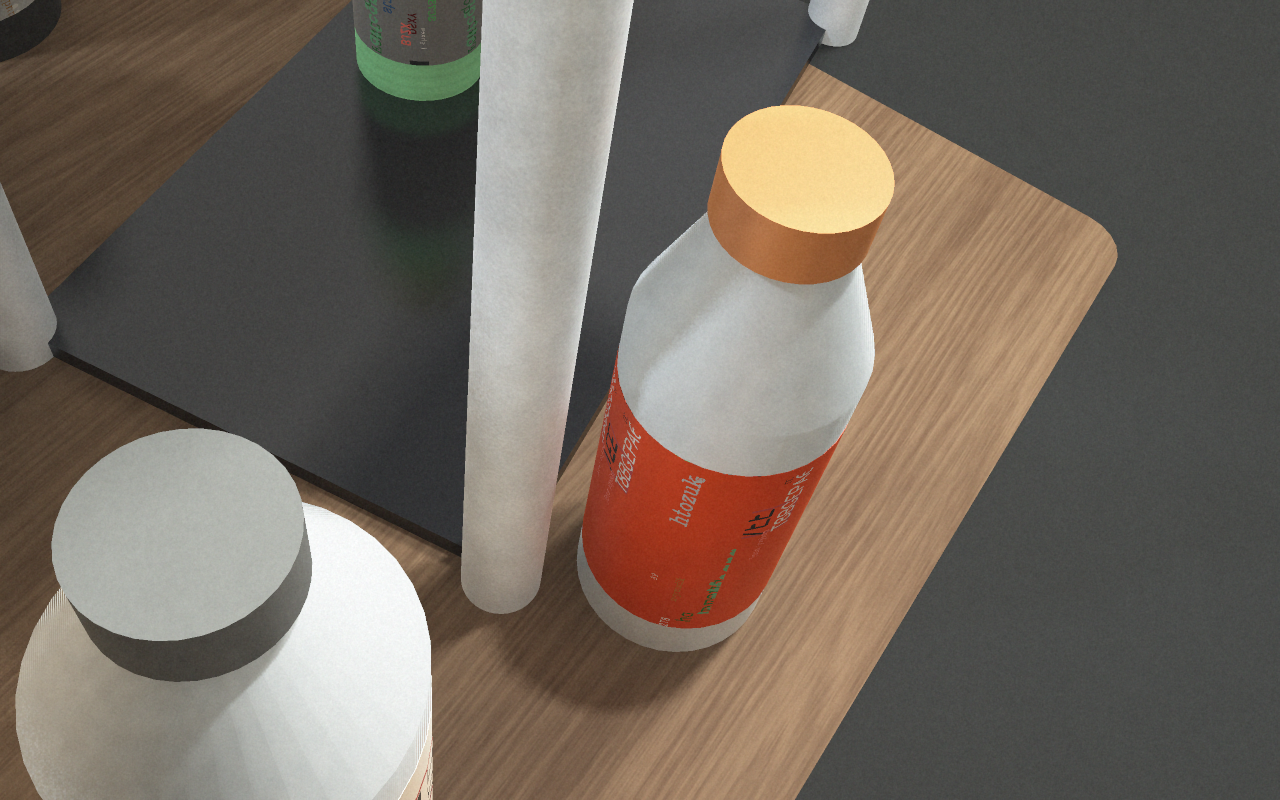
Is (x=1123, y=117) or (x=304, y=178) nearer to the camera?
(x=304, y=178)

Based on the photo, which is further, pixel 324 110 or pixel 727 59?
pixel 727 59

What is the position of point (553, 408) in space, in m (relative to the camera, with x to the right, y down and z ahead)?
(-0.017, 0.002, 0.241)

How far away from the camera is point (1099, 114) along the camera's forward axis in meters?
0.461

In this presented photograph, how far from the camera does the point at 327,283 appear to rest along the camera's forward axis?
1.175ft

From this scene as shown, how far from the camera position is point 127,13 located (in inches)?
16.51

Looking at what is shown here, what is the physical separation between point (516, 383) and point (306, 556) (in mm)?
76

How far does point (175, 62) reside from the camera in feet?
1.343

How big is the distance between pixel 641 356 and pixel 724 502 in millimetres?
38

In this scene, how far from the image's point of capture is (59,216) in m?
0.367

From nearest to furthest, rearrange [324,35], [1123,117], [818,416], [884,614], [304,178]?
1. [818,416]
2. [884,614]
3. [304,178]
4. [324,35]
5. [1123,117]

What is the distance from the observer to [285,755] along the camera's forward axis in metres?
0.170

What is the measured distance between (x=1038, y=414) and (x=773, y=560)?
0.426 ft

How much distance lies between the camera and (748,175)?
20.4 centimetres

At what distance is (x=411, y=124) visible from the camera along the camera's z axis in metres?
0.399

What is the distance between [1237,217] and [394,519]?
318mm

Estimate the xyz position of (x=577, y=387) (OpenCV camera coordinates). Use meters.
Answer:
(-0.018, -0.004, 0.350)
